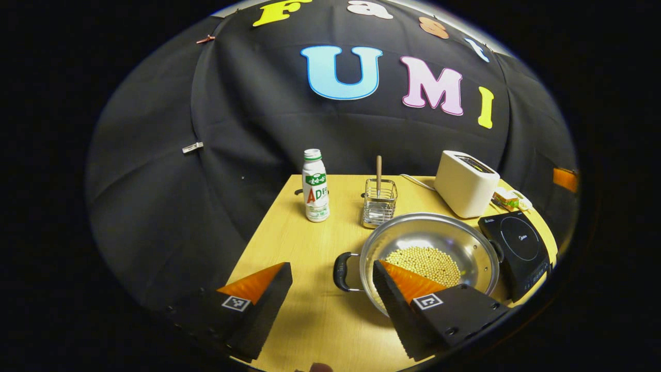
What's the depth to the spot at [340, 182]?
610 millimeters
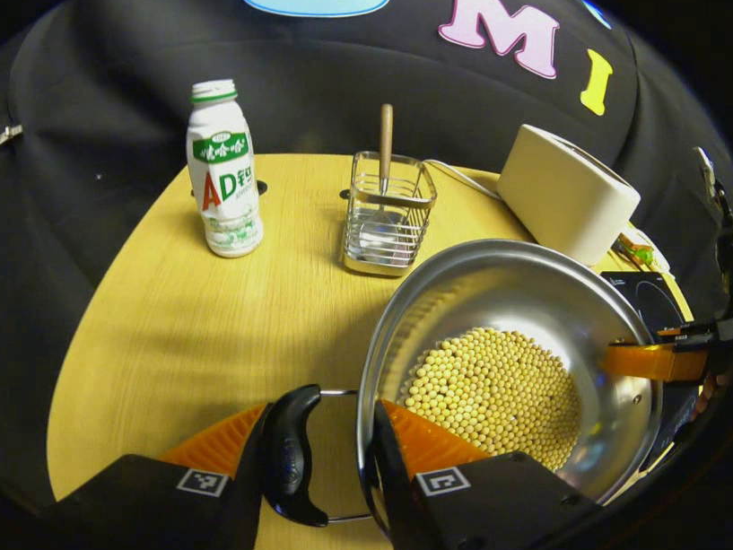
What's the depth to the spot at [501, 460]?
68 millimeters
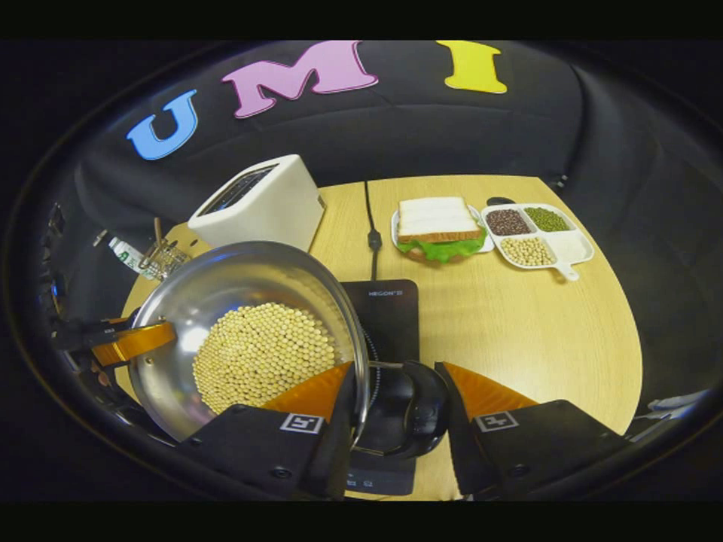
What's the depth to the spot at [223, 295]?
219 millimeters
